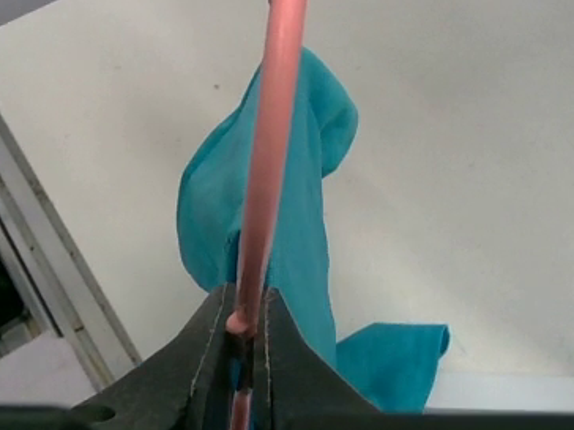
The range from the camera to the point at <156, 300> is 20.9 inches.
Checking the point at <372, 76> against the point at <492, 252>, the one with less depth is the point at <492, 252>.
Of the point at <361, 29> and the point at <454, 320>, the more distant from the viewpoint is the point at <361, 29>.
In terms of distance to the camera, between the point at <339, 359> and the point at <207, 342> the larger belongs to the point at <339, 359>.
